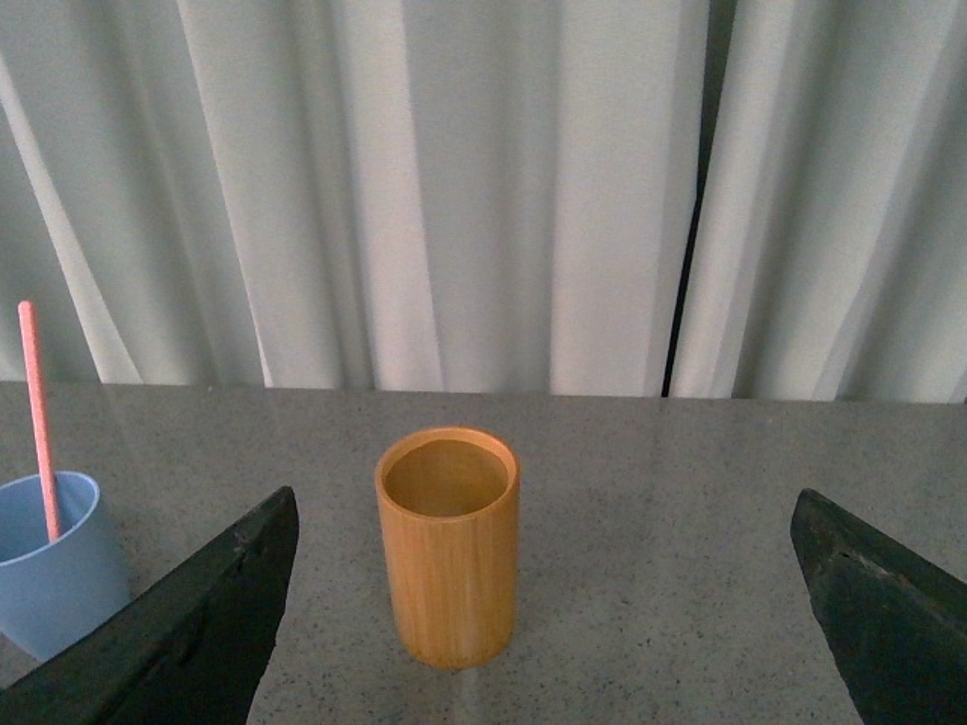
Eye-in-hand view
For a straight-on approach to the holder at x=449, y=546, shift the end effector 2.6 cm to the left and 16.2 cm down.
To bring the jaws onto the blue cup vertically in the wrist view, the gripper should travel 19.5 cm down.
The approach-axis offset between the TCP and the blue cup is 15.3 cm.
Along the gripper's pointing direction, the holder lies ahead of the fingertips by 14.5 cm.
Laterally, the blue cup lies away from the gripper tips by 24.8 cm to the left.
